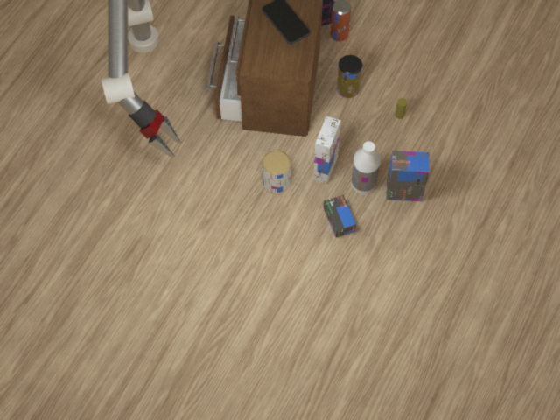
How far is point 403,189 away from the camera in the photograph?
268.8 centimetres

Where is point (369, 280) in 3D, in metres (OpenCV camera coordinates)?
(0.230, 0.181, 2.638)

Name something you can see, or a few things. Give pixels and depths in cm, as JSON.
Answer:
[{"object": "cylinder", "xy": [401, 108], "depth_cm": 281.4}, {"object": "can", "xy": [340, 20], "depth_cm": 289.2}]

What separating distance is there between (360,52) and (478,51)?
0.341 m

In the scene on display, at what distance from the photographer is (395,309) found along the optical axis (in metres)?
2.601

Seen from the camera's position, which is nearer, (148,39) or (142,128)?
(142,128)

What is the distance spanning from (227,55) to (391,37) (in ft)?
1.668

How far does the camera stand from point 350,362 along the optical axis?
253.6cm

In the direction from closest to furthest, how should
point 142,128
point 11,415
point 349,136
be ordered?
point 11,415
point 142,128
point 349,136

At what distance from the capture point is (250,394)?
8.203 ft

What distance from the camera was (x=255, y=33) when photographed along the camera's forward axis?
105.20 inches

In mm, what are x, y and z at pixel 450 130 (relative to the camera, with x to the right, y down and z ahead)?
(471, -219, 2844)

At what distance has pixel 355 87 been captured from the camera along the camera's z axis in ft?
9.350

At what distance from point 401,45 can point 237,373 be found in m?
1.089

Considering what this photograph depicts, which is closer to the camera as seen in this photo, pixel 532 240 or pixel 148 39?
pixel 532 240

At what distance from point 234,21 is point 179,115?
306mm

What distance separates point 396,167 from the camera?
2.605m

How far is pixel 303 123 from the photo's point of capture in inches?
109.42
